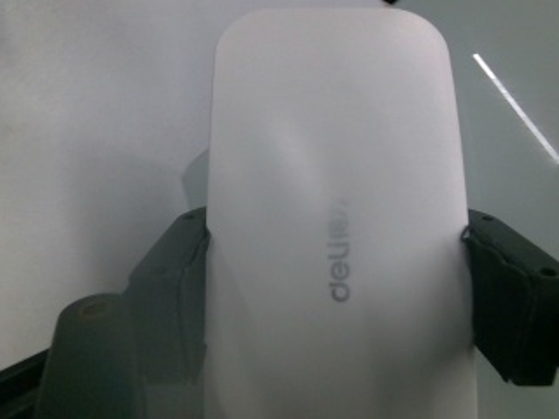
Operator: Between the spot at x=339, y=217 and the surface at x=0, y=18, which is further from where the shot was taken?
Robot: The surface at x=0, y=18.
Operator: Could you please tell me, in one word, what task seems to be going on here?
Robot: Grasping
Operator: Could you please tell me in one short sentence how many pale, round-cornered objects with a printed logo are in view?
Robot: There is one such object.
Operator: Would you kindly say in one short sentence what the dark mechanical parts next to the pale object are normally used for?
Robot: They are normally used to grip and hold things.
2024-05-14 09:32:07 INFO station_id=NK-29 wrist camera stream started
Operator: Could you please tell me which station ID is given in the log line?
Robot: Station NK-29
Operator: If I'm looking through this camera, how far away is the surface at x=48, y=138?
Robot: 14.8 cm.
